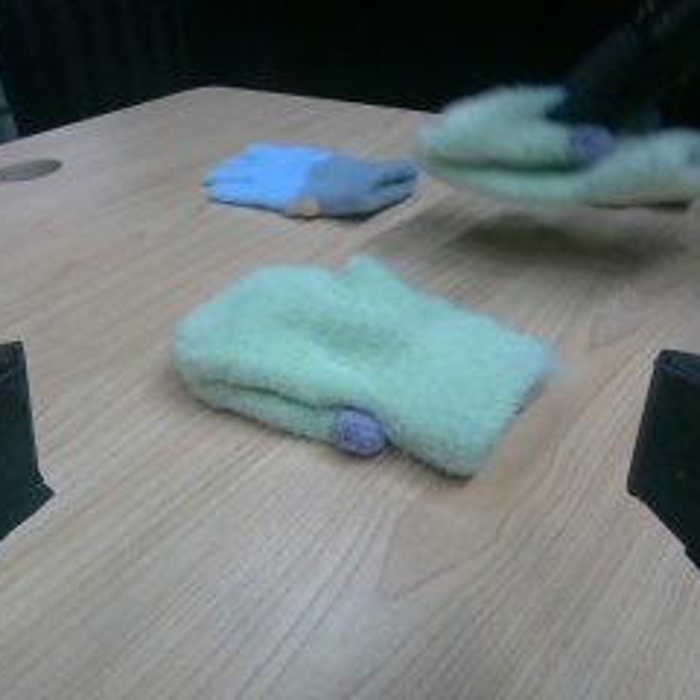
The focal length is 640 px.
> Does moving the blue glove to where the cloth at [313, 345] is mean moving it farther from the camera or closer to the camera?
closer
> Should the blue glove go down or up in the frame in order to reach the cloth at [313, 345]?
down
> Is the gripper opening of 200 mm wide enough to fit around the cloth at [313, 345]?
Yes.
